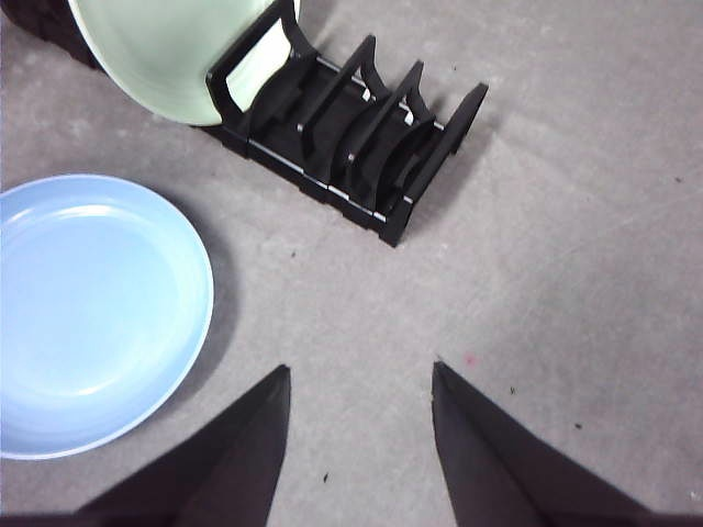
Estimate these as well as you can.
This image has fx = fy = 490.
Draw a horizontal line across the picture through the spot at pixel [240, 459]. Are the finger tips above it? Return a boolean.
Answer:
True.
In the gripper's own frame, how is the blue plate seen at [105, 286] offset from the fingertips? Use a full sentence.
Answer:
It's 18.7 cm to the left, 7.7 cm down and 23.1 cm forward.
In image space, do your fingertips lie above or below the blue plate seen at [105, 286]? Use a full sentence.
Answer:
In the image, the fingertips are below the blue plate seen at [105, 286].
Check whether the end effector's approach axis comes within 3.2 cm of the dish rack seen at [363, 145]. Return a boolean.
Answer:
True
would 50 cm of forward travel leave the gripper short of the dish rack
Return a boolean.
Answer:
False
